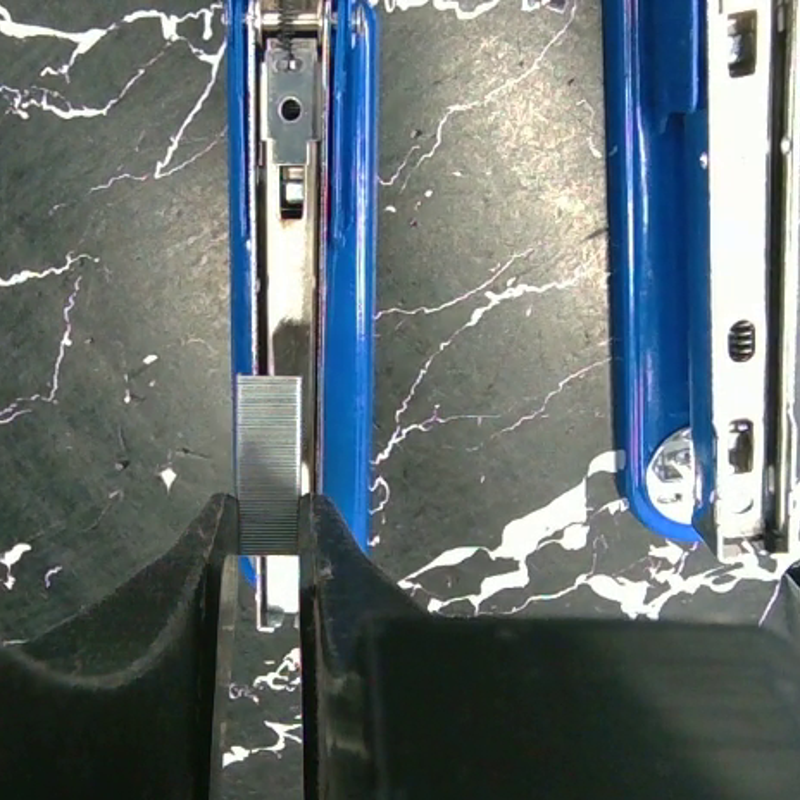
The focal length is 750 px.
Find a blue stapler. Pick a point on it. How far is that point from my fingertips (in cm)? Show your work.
Where the fingertips would meet: at (268, 510), depth ≈ 14.9 cm
Blue stapler: at (711, 59), depth ≈ 13.1 cm
Forward = object depth - fingertip depth = 13.1 - 14.9 = -1.8 cm
Right of the fingertips ≈ 7.9 cm
Down from the fingertips ≈ -8.2 cm
Straight-line distance = sqrt(forward^2 + right^2 + down^2) = sqrt((-1.8)^2 + 7.9^2 + (-8.2)^2) = 11.5 cm
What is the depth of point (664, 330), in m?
0.168
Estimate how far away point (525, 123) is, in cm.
16.4
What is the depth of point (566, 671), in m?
0.033
